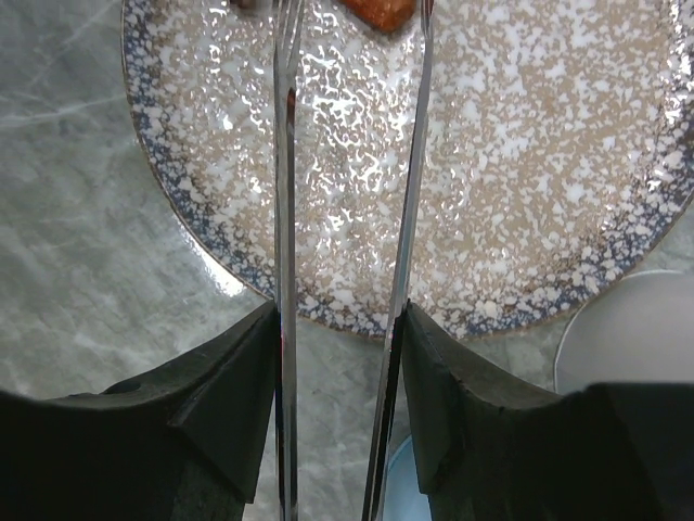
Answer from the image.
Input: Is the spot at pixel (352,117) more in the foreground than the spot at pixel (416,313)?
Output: no
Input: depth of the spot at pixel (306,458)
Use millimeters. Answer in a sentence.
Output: It's about 215 mm away.
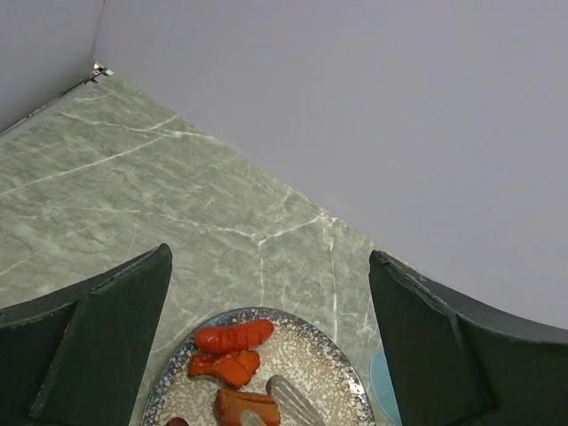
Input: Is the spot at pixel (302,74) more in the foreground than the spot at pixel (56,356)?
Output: no
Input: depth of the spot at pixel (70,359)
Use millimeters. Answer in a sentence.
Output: It's about 80 mm away.
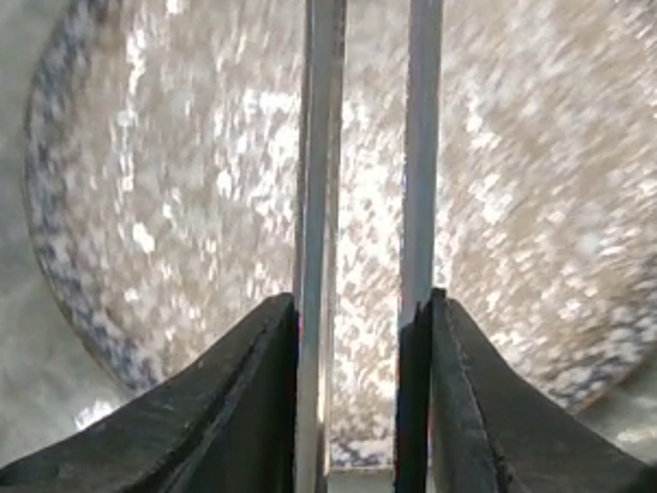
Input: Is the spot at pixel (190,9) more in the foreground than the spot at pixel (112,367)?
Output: no
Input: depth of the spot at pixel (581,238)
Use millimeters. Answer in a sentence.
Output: It's about 314 mm away.
